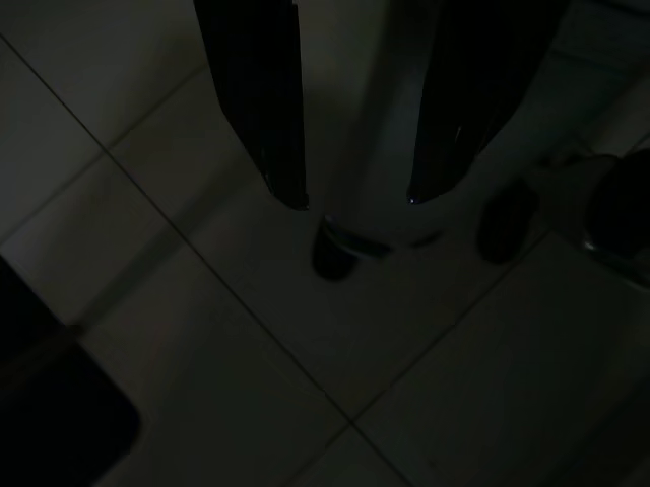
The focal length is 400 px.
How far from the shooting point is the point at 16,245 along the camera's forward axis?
68.1 centimetres

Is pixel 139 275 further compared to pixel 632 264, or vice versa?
pixel 139 275

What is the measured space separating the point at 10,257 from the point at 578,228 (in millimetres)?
832

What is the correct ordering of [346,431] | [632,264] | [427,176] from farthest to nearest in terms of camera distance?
[346,431] → [632,264] → [427,176]

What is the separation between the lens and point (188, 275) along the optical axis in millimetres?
669

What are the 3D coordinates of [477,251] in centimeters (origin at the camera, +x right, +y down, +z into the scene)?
(25.2, 0.2, 66.3)

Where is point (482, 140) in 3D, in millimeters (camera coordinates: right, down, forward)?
(31, -21, 78)

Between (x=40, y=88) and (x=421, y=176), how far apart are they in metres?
0.845

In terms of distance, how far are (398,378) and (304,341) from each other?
0.169 meters

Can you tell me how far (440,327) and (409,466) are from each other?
0.234 meters

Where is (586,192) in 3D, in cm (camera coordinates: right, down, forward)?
(23.9, -5.3, 36.4)

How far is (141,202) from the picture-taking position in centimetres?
67.6

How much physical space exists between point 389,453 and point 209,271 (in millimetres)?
423

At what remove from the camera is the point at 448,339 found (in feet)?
2.174

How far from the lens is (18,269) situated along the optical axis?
67.6 cm

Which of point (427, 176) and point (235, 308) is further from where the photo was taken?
point (235, 308)

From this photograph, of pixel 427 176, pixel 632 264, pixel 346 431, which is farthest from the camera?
pixel 346 431

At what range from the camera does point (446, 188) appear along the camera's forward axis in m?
0.094

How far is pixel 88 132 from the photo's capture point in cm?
69.0

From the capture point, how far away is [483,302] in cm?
66.7

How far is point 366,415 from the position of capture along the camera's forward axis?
26.14 inches

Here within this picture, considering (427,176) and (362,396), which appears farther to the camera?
(362,396)

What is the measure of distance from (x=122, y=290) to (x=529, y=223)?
68.8 cm
